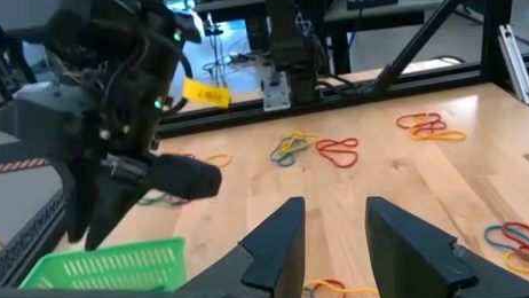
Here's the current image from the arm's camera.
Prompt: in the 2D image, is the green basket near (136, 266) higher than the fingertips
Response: no

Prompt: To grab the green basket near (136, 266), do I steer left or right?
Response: left

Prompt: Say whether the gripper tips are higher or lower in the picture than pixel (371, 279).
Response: higher

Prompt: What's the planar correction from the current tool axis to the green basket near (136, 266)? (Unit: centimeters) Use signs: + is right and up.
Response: [-18.3, -18.2]

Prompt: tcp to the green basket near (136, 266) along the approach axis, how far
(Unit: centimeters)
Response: 22.1

